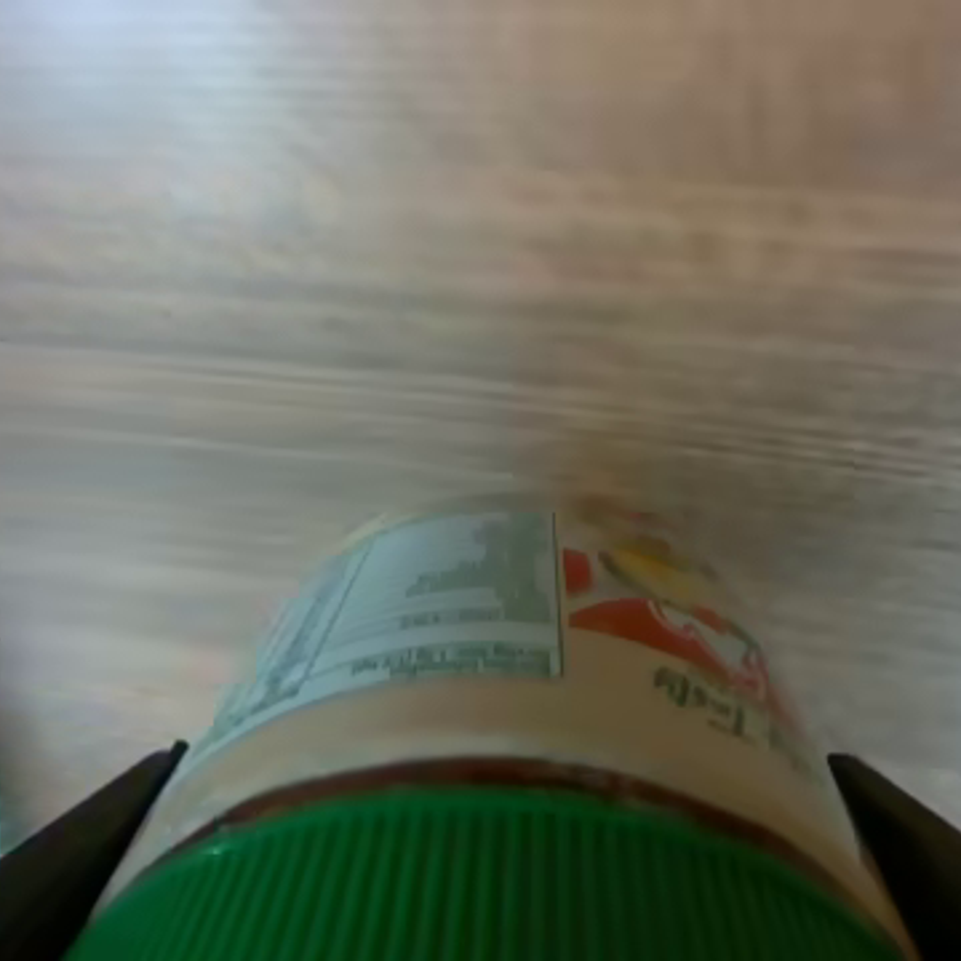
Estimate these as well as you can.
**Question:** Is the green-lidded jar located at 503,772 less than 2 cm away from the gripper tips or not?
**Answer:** no

